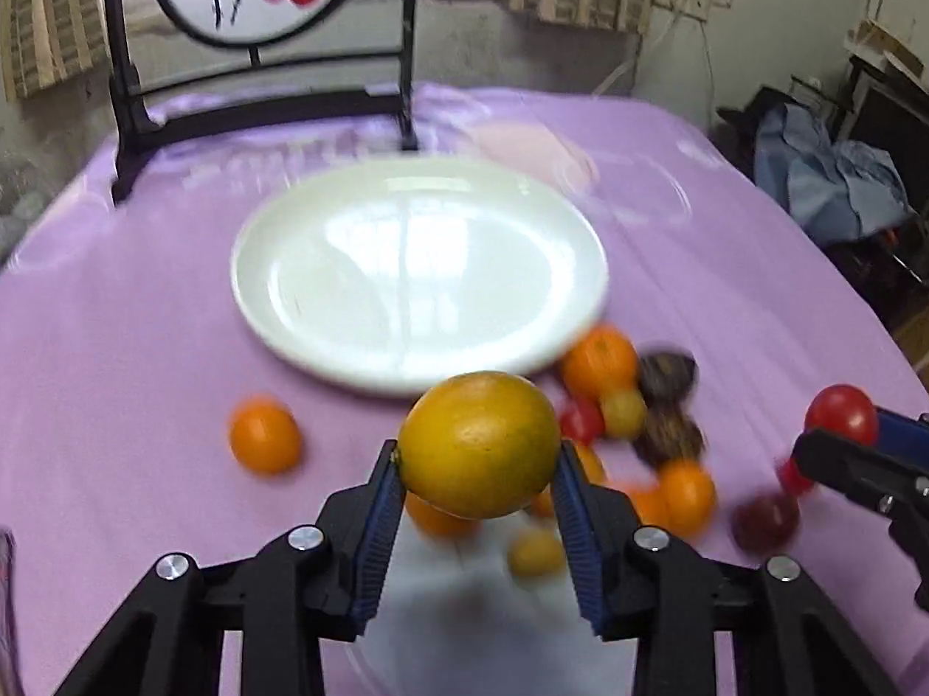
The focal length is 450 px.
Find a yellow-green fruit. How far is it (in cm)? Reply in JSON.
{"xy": [481, 440], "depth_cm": 10.0}
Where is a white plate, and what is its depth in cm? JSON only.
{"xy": [399, 273], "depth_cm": 31.3}
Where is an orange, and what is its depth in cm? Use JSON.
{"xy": [263, 433], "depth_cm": 19.4}
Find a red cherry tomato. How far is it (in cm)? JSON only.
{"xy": [842, 410], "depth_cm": 11.2}
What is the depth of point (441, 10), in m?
0.868
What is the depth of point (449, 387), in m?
0.113
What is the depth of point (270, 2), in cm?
33.1
